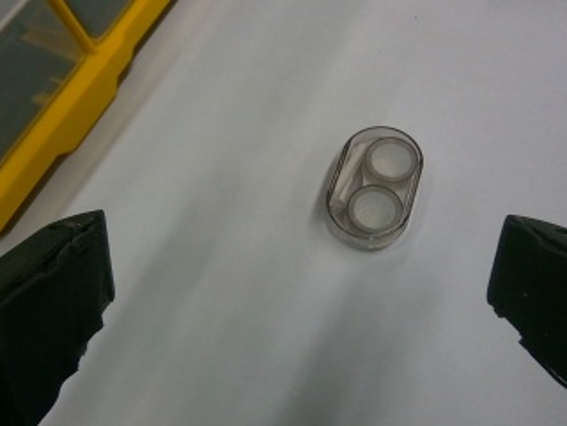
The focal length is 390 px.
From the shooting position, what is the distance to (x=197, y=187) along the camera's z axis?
223 mm

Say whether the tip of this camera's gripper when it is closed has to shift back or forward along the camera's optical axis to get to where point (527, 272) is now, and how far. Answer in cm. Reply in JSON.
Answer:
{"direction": "back", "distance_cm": 3.3}

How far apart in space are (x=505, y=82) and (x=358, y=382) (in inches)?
7.39

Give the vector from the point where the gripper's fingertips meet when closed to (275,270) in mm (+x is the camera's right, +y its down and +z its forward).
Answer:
(-8, 22, 85)

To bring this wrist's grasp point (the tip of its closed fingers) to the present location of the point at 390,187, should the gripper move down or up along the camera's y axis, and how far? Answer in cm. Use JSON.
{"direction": "up", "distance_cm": 2.0}

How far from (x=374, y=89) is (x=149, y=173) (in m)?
0.146

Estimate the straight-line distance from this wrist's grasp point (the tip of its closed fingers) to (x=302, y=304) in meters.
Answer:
0.086

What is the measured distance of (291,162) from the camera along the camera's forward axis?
8.79 inches

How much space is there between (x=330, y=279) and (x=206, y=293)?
0.210 feet

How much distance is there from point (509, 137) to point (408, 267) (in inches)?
3.71

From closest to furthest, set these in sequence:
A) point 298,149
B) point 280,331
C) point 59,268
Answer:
point 59,268 → point 280,331 → point 298,149

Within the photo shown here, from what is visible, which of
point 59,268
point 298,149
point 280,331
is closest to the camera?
point 59,268

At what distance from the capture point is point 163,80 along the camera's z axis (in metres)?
0.258

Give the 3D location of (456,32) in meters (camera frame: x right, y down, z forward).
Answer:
(0.109, -0.114, 0.248)

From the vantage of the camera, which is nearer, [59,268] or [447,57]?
[59,268]

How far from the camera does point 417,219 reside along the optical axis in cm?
20.3

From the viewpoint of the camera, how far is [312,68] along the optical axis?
249mm

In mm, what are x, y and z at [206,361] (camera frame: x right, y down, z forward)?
(-38, 72, 185)

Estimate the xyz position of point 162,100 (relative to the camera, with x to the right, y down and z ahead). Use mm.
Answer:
(-81, -75, 252)

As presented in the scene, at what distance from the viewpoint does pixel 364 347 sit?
181 mm

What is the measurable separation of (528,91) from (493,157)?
0.163 feet

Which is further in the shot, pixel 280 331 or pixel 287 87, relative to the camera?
pixel 287 87

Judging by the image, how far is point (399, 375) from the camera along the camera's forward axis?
17.5 cm

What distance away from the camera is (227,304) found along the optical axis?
0.195m

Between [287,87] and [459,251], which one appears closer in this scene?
[459,251]

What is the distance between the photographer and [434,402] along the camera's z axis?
0.169 m

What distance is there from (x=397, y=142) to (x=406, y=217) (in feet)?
0.138
